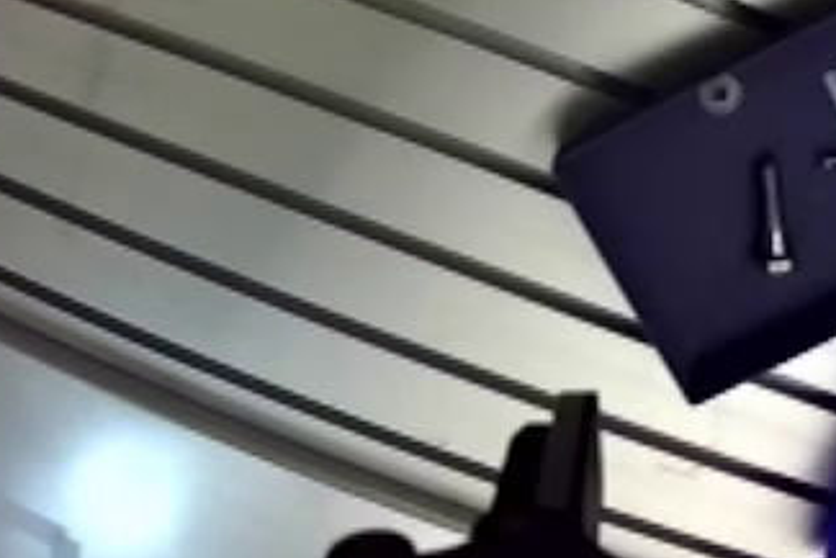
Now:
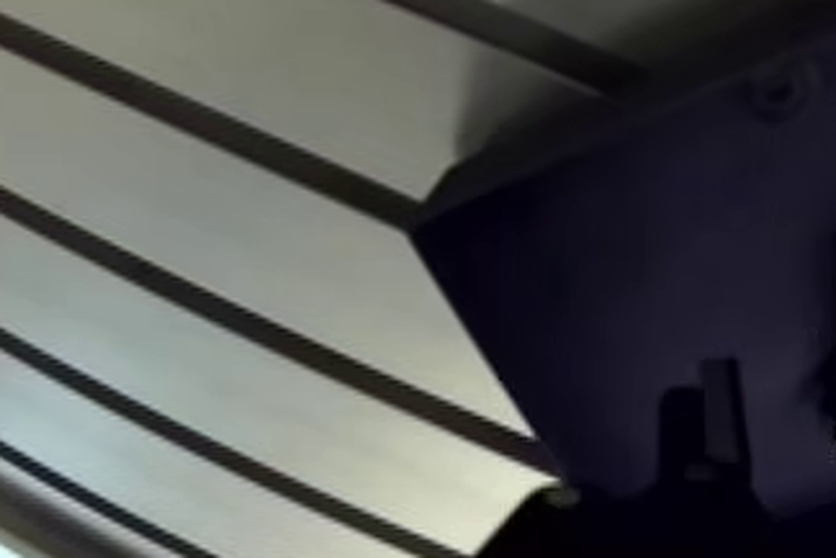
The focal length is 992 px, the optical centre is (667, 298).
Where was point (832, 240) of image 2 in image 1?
[753, 166]
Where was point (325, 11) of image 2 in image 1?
[488, 68]
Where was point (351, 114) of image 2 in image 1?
[500, 122]
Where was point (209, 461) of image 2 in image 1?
[388, 351]
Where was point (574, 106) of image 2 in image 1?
[619, 112]
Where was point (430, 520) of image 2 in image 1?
[533, 371]
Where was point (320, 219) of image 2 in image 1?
[479, 182]
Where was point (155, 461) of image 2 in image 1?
[348, 358]
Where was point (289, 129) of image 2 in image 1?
[464, 132]
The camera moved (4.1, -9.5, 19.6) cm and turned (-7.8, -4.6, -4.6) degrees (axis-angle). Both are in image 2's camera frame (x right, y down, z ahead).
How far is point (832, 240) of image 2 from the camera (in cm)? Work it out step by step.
Same point in image 1: (753, 166)
Lens distortion: small
Without the rotation = (753, 166) rotated by (7.8, 4.6, 4.6) degrees = (854, 34)
Parallax in y = 34 - 240 = -206 px
Pixels from centre = 34 - 298 = -264 px
Depth = (focal length · move down - pixels from centre · move ahead) / parallax = (992 · (-9.5) - (-264) · 19.6) / (-206) = (-9424 - (-5174.4)) / (-206) = -4249.6 / (-206) = 20.6 cm
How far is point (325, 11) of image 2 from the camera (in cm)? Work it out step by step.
Same point in image 1: (488, 68)
Lens distortion: too large to triangulate
Estimated depth ≈ 19.9 cm
